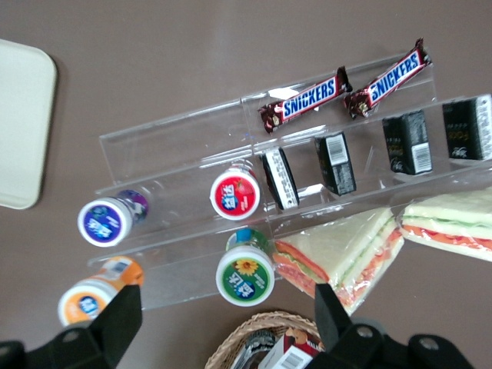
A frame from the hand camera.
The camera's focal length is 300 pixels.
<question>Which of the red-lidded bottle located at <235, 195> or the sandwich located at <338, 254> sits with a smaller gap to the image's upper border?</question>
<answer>the red-lidded bottle</answer>
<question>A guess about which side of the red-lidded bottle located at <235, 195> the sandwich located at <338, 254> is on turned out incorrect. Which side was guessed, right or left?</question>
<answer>left</answer>
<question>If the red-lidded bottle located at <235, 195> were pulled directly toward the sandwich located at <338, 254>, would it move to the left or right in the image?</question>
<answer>right</answer>
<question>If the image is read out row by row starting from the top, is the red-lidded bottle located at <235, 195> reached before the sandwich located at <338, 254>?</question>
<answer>yes</answer>
